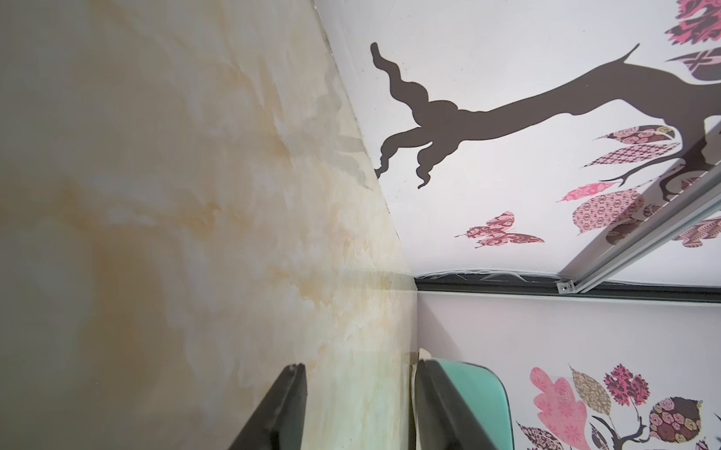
Where along the depth axis is the spot at pixel (465, 436), counting from the camera, in centimeters? Round it.
Answer:
I'd estimate 7 cm.
Is the spot at pixel (136, 410) nearer the camera than the spot at pixel (597, 299) is? Reply YES or NO.
Answer:
YES
How far does the spot at pixel (175, 353) lie from the point of view of this shot, in centimeters? Round it.
Answer:
9 cm or so.
Please tell me whether the spot at pixel (277, 212) or the spot at pixel (458, 112) is farther from the camera.
Answer:
That would be the spot at pixel (458, 112).
How far into the scene is the spot at pixel (426, 308), counting from the camera, in centimeters? Round it.
Answer:
Somewhere near 92 cm.
Estimate how far the spot at pixel (426, 308) lies from the spot at pixel (175, 353) in the physical scene. (Unit: centimeters) Round it.
Answer:
approx 89 cm
